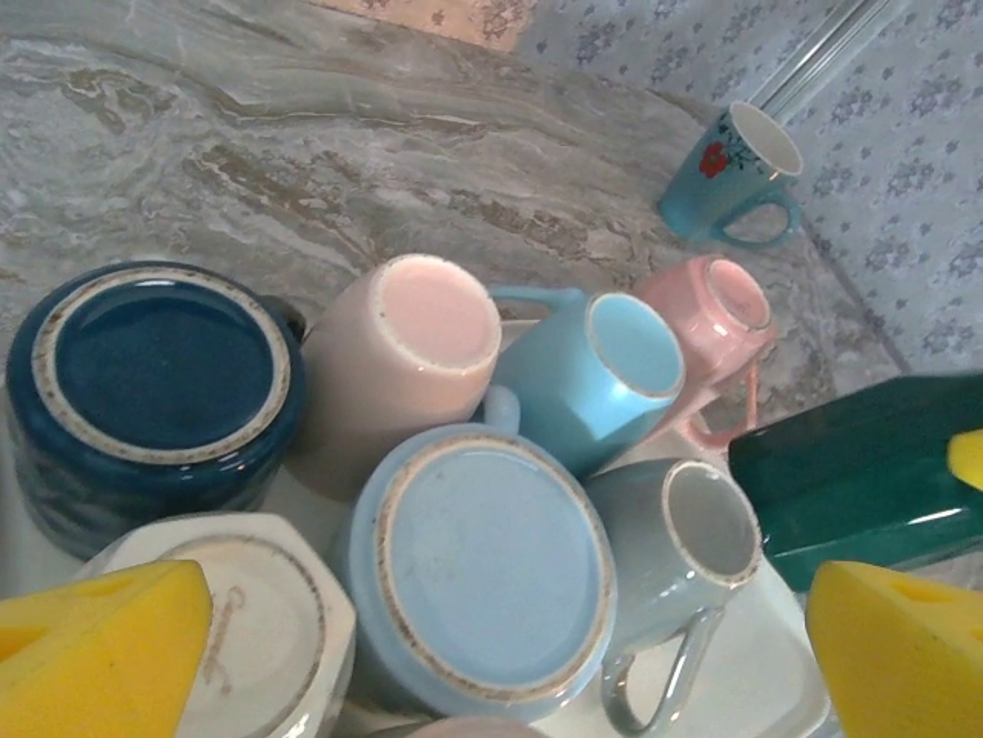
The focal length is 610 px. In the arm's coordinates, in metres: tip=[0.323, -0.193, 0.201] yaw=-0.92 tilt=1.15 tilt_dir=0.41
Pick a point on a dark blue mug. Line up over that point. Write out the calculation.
Dark blue mug: pixel (155, 375)
Going straight down, the gripper lands at: (355, 679)
Error right in the picture ≈ -0.071 m
Error up in the picture ≈ 0.079 m
Picture right, in the arm's axes = (cos(yaw), sin(yaw)) = (cos(-0.92), sin(-0.92)) = (0.606, -0.796)
Picture up, in the arm's axes = (-sin(yaw), cos(yaw)) = (0.796, 0.606)
Move = error right · picture right + error up · picture up = -0.071 · (0.606, -0.796) + 0.079 · (0.796, 0.606) = (0.020, 0.104) m
New position = tip + move = (0.323, -0.193) + (0.020, 0.104) = (0.343, -0.089) m
Length of the move = √(0.020² + 0.104²) = 0.106 m
Lined up before moving (within 0.02 m)? 0.106 ≥ 0.02, so no
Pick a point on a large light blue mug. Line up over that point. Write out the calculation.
Large light blue mug: pixel (595, 375)
Going straight down, the gripper lands at: (355, 679)
Error right in the picture ≈ 0.085 m
Error up in the picture ≈ 0.123 m
Picture right, in the arm's axes = (cos(yaw), sin(yaw)) = (cos(-0.92), sin(-0.92)) = (0.606, -0.796)
Picture up, in the arm's axes = (-sin(yaw), cos(yaw)) = (0.796, 0.606)
Move = error right · picture right + error up · picture up = 0.085 · (0.606, -0.796) + 0.123 · (0.796, 0.606) = (0.149, 0.007) m
New position = tip + move = (0.323, -0.193) + (0.149, 0.007) = (0.472, -0.186) m
Length of the move = √(0.149² + 0.007²) = 0.149 m
Lined up before moving (within 0.02 m)? 0.149 ≥ 0.02, so no
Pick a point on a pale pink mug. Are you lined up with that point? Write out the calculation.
Pale pink mug: pixel (708, 299)
Going straight down, the gripper lands at: (355, 679)
Error right in the picture ≈ 0.149 m
Error up in the picture ≈ 0.183 m
Picture right, in the arm's axes = (cos(yaw), sin(yaw)) = (cos(-0.92), sin(-0.92)) = (0.606, -0.796)
Picture up, in the arm's axes = (-sin(yaw), cos(yaw)) = (0.796, 0.606)
Move = error right · picture right + error up · picture up = 0.149 · (0.606, -0.796) + 0.183 · (0.796, 0.606) = (0.236, -0.008) m
New position = tip + move = (0.323, -0.193) + (0.236, -0.008) = (0.559, -0.201) m
Length of the move = √(0.236² + (-0.008)²) = 0.236 m
Lined up (within 0.02 m)? 0.236 ≥ 0.02, so no
